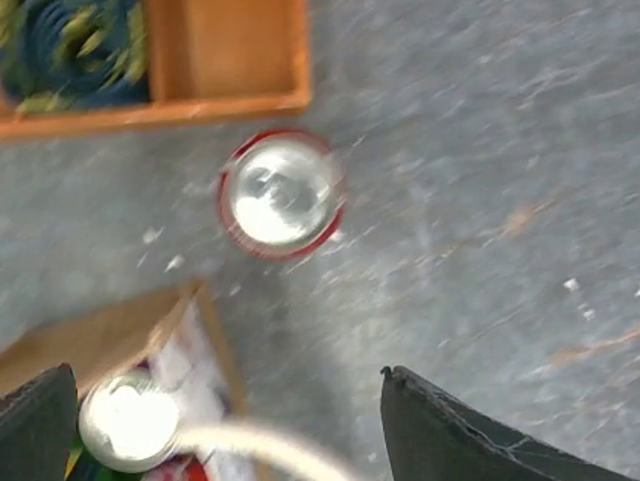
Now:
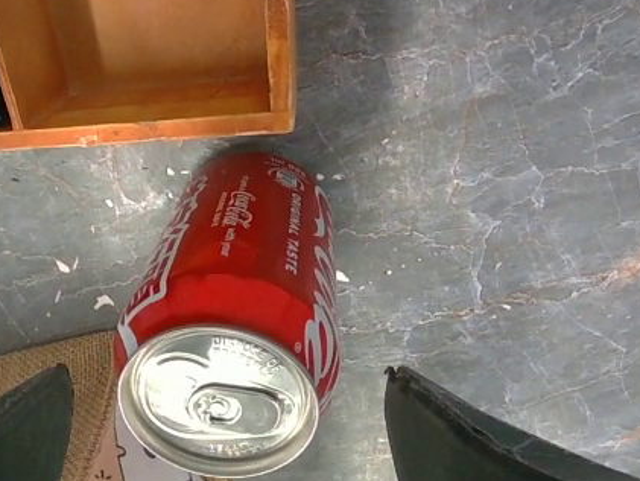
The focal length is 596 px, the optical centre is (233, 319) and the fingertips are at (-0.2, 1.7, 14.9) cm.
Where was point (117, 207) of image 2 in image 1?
[196, 188]
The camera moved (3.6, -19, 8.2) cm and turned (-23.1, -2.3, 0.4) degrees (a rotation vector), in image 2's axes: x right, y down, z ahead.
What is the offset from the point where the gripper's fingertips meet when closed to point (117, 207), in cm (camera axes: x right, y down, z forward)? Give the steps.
Same point in image 1: (196, 188)
Lens distortion: small
With the camera's turn undone = (196, 188) rotated by (23.1, 2.3, -0.4) degrees = (213, -105)
Disparity in y = -105 - 207 = -312 px
Pixels from centre = -105 - 319 = -424 px
Depth = (focal length · move down - pixels from centre · move ahead) / disparity = (596 · (-19) - (-424) · 8.2) / (-312) = (-11324 - (-3476.8)) / (-312) = -7847.2 / (-312) = 25.2 cm
Right of the camera = (x - centre x) · depth / focal length = (117 - 233) · 25.2 / 596 = -4.9 cm
Down from the camera = (y - centre y) · depth / focal length = (207 - 319) · 25.2 / 596 = -4.7 cm
Offset = (right, down, depth) - fingertips = (-4.9, -4.7, 25.2) - (-0.2, 1.7, 14.9) = (-4.7, -6.4, 10.3) cm
Would closing now pinch that exact spot? no
